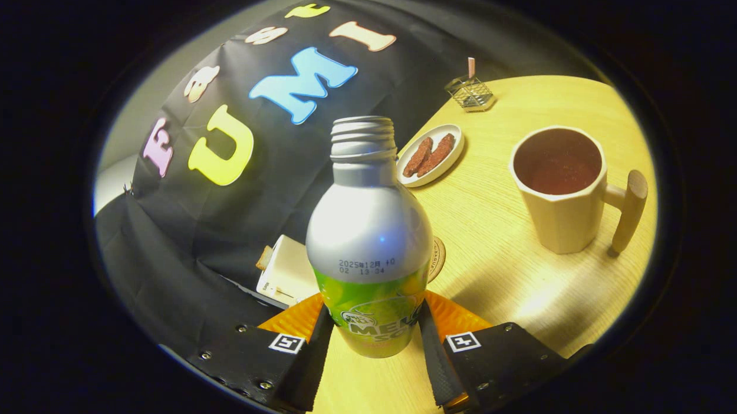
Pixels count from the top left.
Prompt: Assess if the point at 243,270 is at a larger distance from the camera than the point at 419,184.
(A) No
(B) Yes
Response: (B) Yes

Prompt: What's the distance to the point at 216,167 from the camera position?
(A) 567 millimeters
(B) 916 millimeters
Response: (A) 567 millimeters

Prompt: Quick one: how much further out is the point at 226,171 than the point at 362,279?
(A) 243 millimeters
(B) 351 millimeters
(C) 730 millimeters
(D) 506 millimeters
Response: (D) 506 millimeters

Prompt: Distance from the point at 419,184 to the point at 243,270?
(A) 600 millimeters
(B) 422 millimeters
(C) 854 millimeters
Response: (C) 854 millimeters

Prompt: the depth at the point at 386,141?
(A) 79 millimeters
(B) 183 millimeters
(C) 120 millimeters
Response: (A) 79 millimeters

